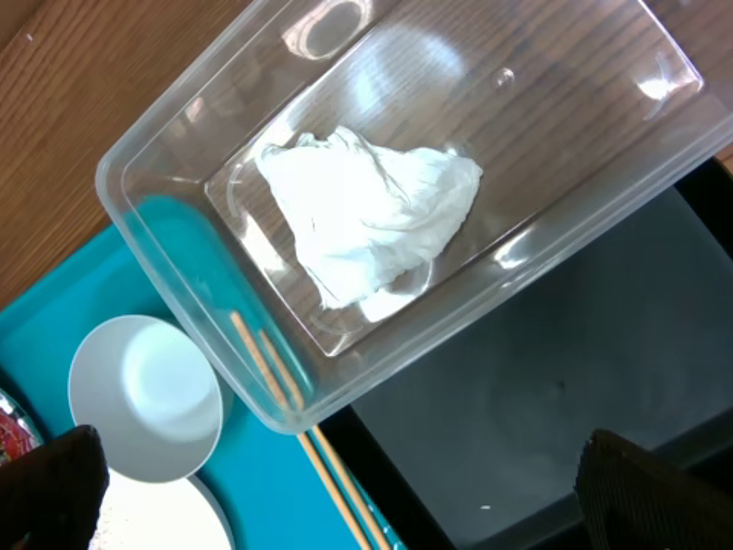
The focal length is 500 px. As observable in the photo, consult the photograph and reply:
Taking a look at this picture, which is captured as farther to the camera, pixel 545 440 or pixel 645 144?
pixel 545 440

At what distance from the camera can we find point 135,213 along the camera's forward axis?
274mm

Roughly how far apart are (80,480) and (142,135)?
22.1 centimetres

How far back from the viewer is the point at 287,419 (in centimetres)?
26.6

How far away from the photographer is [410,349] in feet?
0.828

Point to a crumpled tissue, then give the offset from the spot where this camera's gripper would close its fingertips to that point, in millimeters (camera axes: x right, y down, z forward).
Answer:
(367,214), offset (6, -72, 214)

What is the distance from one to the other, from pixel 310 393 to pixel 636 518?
28.6 centimetres

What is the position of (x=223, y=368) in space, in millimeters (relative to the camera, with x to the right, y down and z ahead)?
(-77, 51, 263)

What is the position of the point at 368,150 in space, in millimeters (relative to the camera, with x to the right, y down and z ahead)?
(1, -82, 327)

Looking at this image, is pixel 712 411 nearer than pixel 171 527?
Yes

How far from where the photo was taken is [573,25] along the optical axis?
0.303 m

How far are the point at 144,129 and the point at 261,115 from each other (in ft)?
0.307

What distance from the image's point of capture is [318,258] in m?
0.327

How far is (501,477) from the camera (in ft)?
1.117

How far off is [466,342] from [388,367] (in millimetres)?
101

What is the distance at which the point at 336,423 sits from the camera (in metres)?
0.352

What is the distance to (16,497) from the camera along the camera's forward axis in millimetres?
68

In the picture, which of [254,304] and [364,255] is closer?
[364,255]
